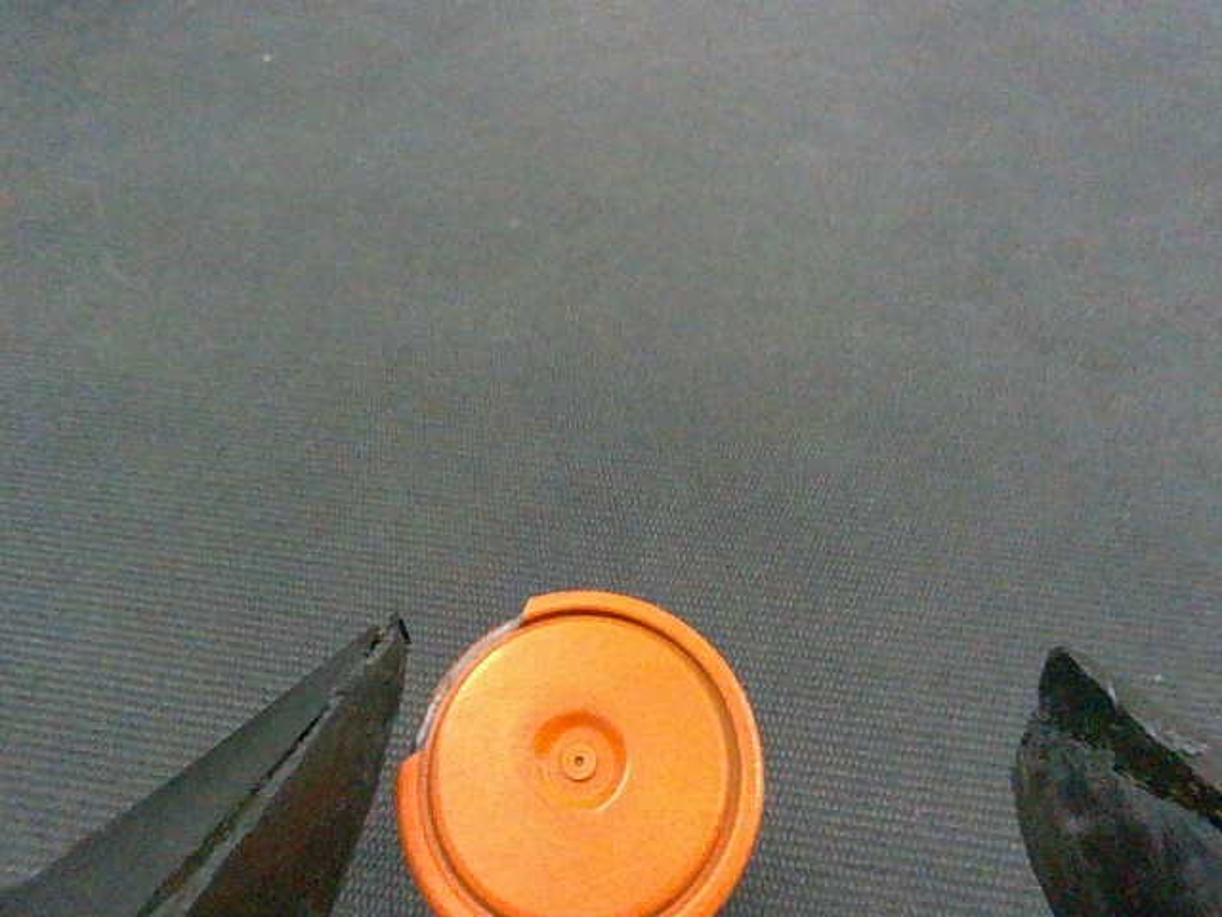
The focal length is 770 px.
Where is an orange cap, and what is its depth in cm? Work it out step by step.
Position in the image: (583, 774)
Edges: (415, 754), (760, 754)
Span in pixels = 760 - 415 = 345 px
Physical span ≈ 4.3 cm
Depth = focal length * physical span / span in pixels = 770 * 4.3 / 345 = 9.6 cm
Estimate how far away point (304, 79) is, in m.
0.351
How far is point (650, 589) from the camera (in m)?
0.195
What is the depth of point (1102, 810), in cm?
8.0
